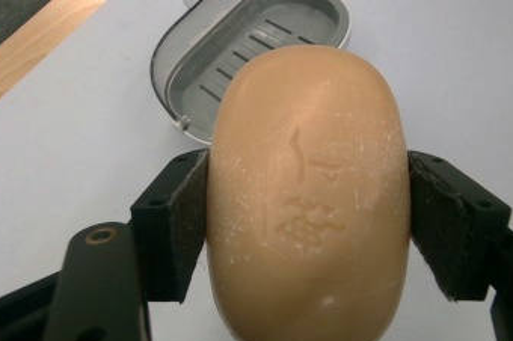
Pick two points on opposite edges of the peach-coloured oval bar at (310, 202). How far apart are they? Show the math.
Actual size ≈ 5.7 cm
Edge pixels: (208, 202), (408, 202)
Apparent size = 408 − 208 = 200 px
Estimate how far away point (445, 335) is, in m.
0.207
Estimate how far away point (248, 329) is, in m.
0.086
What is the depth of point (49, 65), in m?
0.260
